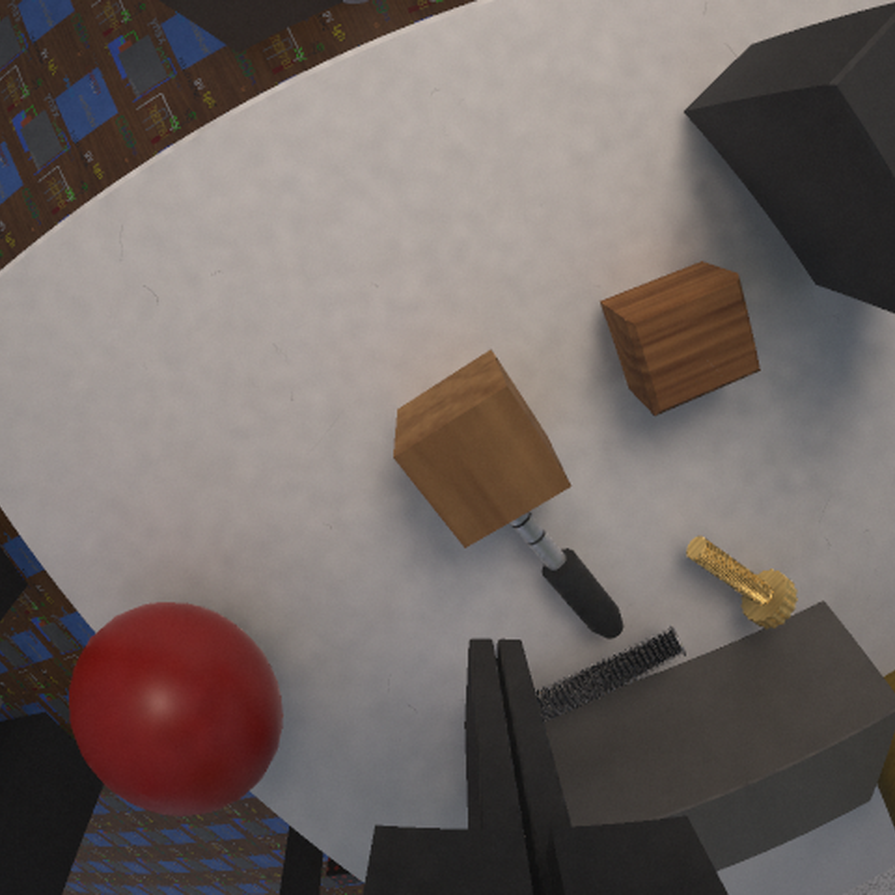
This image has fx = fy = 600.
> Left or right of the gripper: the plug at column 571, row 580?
right
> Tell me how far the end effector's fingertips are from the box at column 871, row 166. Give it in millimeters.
120 mm
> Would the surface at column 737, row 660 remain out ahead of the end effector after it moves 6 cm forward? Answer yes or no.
yes
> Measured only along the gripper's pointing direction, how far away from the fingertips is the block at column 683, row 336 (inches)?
0.9 in
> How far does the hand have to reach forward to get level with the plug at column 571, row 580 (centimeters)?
5.7 cm
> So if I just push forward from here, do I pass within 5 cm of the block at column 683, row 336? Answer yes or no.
no
